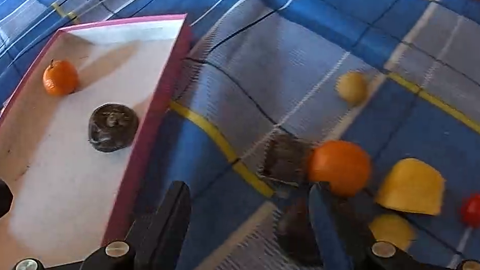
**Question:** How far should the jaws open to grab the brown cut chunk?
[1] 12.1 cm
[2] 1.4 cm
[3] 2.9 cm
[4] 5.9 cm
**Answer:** 3

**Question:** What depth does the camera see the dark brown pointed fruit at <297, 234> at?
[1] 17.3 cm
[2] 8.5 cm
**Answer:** 1

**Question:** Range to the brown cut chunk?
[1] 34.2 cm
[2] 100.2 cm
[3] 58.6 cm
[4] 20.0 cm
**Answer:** 4

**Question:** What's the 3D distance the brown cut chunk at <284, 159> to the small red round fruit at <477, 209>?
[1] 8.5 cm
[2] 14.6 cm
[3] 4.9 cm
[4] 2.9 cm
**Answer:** 2

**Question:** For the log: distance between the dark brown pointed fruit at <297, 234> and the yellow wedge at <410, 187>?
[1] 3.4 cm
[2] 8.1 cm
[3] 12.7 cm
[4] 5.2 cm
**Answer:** 2

